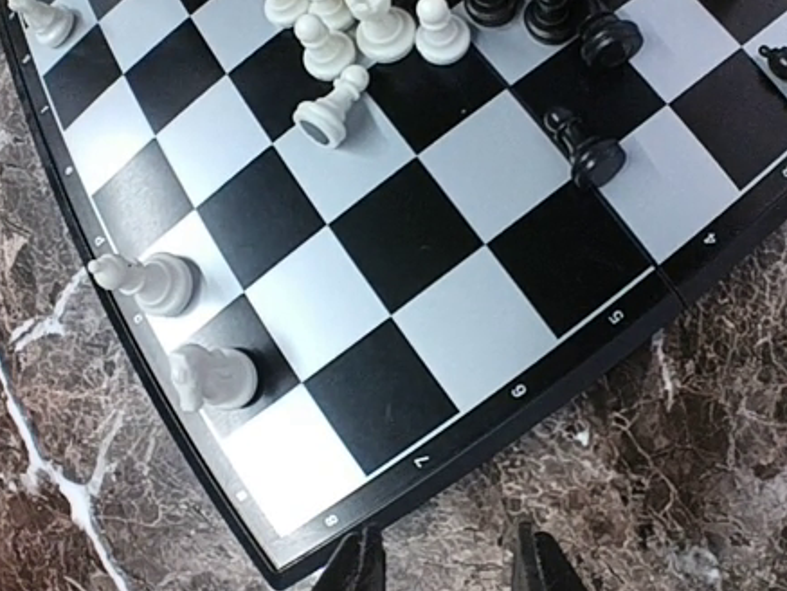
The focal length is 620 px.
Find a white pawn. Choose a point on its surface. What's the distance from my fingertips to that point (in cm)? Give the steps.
Where the fingertips would meet: pixel (448, 560), depth ≈ 9.4 cm
White pawn: pixel (445, 36), depth ≈ 16.7 cm
Ahead = object depth − fingertip depth = 16.7 − 9.4 = 7.3 cm
Right of the fingertips ≈ -0.1 cm
Down from the fingertips ≈ -11.1 cm
Total distance = √(ahead² + right² + down²) = √(7.3² + (-0.1)² + (-11.1)²) = 13.3 cm
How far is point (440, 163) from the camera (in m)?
0.169
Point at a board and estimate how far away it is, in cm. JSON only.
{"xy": [424, 290], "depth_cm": 16.4}
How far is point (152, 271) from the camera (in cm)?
16.4
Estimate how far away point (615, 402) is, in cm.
16.8
